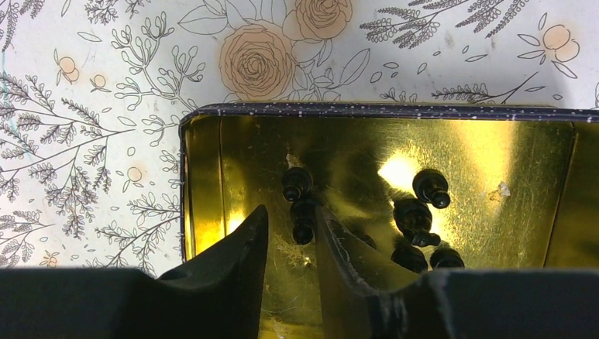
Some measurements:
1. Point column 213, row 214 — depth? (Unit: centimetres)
Its depth is about 17.0 cm.
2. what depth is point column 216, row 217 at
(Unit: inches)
Roughly 7.0 in from the viewpoint.
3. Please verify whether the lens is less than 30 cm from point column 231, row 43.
Yes.
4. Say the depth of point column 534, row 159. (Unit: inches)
6.2 in.
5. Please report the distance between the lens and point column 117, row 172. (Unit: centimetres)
19.5 cm or so.
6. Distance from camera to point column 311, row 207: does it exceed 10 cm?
Yes.
